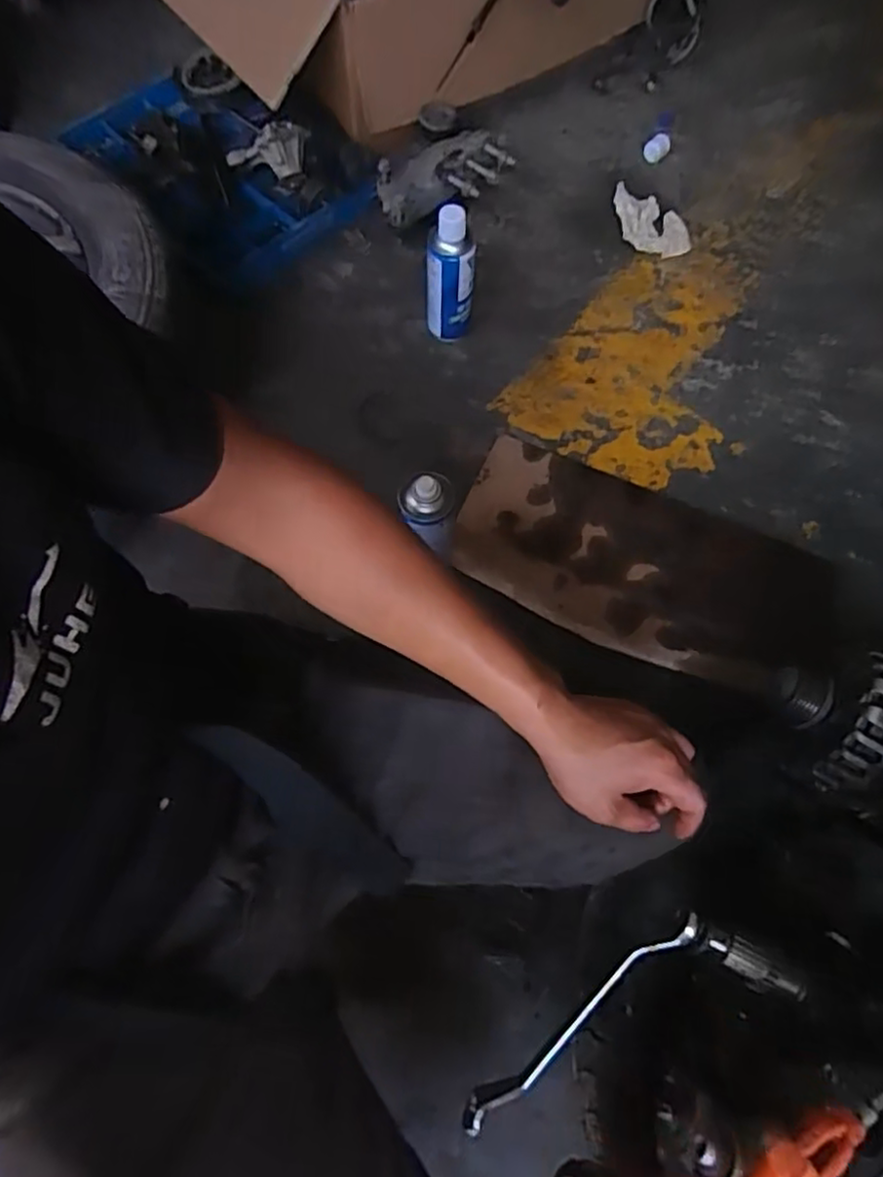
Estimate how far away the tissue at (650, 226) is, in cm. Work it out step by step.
Edge pixels: (614, 193), (690, 250)
Actual span across the view ≈ 15.9 cm
Span in pixels = √((690 - 614)² + (250 - 193)²) = 95 px
Focal length ≈ 660 px
Distance from the camera = focal length · actual span / span in pixels = 660 · 15.9 / 95 = 110.5 cm
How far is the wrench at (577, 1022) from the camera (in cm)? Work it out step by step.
Edge pixels: (463, 1124), (695, 918)
Actual span across the view ≈ 25.1 cm
Span in pixels = √((695 - 463)² + (1124 - 918)²) = 310 px
Distance from the camera = focal length · actual span / span in pixels = 660 · 25.1 / 310 = 53.4 cm
